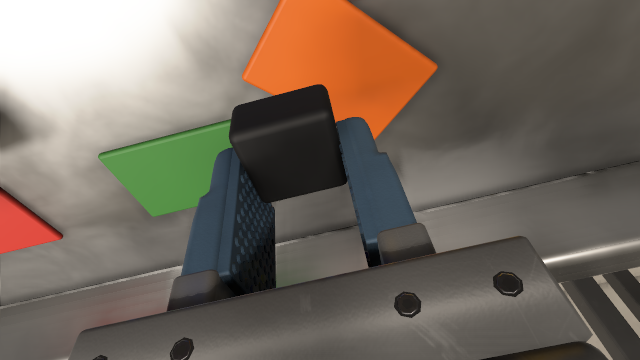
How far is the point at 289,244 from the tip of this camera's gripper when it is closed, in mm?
152

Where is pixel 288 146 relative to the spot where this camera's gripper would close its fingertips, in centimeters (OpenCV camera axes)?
(-0.3, -0.7, -2.4)

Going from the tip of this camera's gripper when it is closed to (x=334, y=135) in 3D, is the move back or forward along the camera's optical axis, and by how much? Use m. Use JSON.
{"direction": "back", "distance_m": 0.025}

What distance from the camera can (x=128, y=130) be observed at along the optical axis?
0.193 metres

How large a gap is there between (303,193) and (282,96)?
3.5cm

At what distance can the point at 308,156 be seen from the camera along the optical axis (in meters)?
0.111

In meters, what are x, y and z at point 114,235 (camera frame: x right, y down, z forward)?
(-0.156, 0.042, 0.254)

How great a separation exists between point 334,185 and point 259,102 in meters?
0.039

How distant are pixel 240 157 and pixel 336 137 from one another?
0.032m

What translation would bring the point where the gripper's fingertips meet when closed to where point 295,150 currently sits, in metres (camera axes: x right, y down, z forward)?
(-0.001, -0.006, -0.023)

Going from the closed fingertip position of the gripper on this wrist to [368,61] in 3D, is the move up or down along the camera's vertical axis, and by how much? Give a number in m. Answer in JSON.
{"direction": "up", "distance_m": 0.058}

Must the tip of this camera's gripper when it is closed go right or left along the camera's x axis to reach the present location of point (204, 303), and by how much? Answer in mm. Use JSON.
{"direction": "left", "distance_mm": 17}

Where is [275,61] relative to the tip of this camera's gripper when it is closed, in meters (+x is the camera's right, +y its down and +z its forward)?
(-0.015, -0.056, 0.038)

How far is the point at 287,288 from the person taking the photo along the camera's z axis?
68 millimetres

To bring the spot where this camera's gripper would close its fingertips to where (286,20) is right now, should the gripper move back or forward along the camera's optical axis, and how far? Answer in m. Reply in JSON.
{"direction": "forward", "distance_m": 0.025}

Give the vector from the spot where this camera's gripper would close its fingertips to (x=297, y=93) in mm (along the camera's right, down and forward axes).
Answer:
(0, -25, -20)

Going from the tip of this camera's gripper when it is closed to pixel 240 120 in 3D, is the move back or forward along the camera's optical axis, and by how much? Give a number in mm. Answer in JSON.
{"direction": "back", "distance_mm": 24}

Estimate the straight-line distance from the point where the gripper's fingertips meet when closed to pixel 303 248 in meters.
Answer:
0.146

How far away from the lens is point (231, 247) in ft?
0.288

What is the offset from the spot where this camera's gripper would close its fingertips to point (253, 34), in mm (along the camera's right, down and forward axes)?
(-25, -68, 33)
